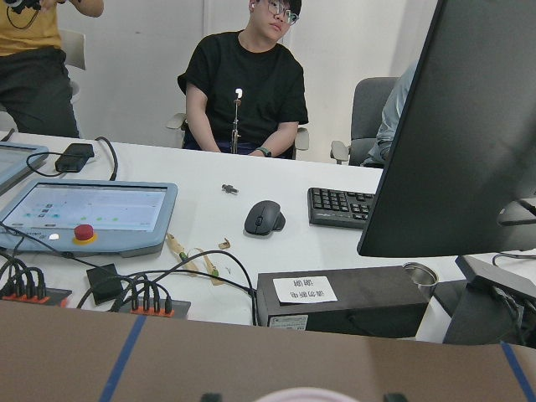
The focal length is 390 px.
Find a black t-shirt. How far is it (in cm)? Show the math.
Position in the image: (242, 83)
Edge pixels: (220, 34), (268, 135)
Size in the image = √((268 - 220)² + (135 - 34)²) = 112 px
True size ≈ 39.5 cm
Distance from the camera = focal length × true size / size in the image = 390 × 39.5 / 112 = 137.5 cm
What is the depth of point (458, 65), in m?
0.37
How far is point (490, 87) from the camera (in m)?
0.38
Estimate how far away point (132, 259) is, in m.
0.65
